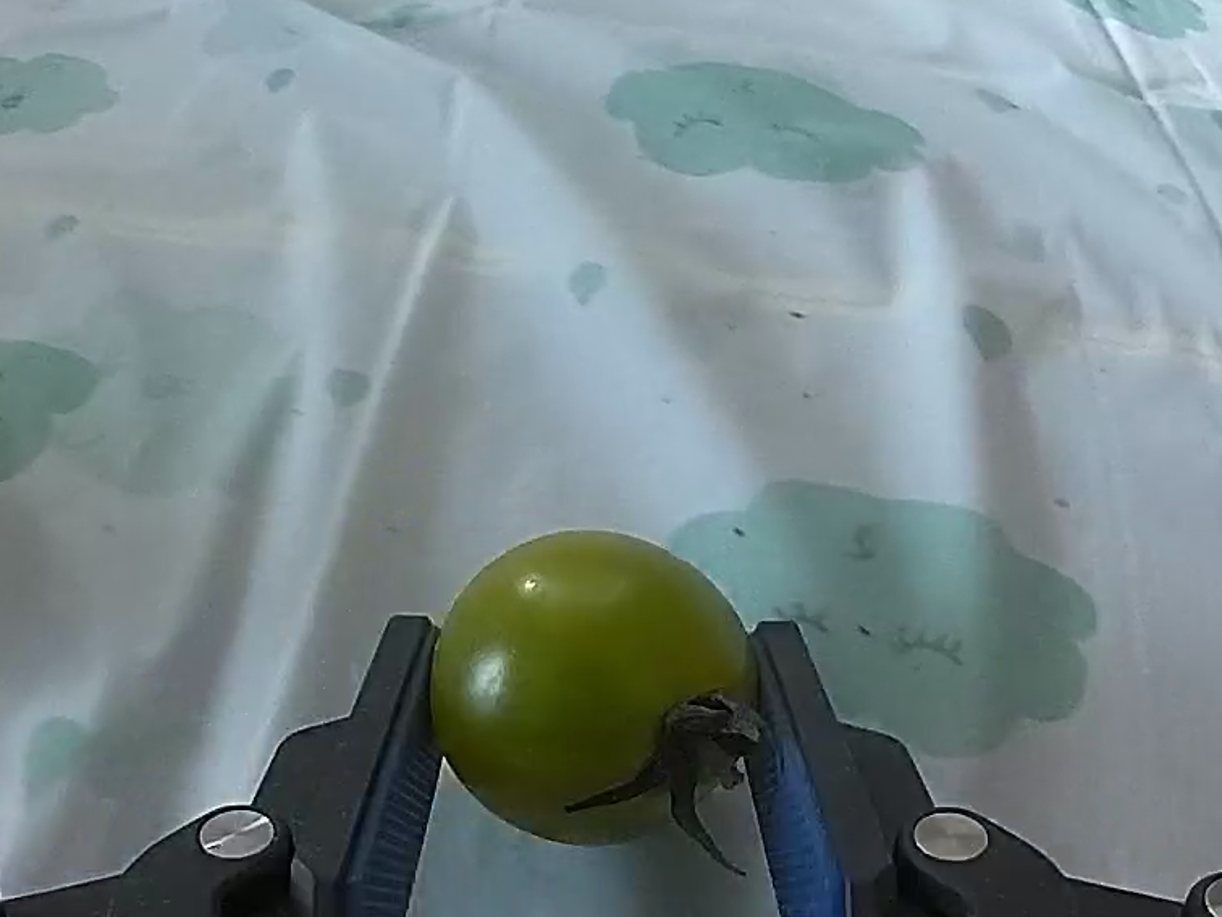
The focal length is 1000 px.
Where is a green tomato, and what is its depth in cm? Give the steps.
Position in the image: (585, 684)
Edges: (434, 661), (758, 716)
Size in the image = sqrt((758 - 434)**2 + (716 - 661)**2) = 329 px
Real size ~ 3.5 cm
Distance = focal length * real size / size in the image = 1000 * 3.5 / 329 = 10.6 cm
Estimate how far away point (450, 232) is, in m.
0.194
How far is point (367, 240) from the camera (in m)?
0.195
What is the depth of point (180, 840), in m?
0.075
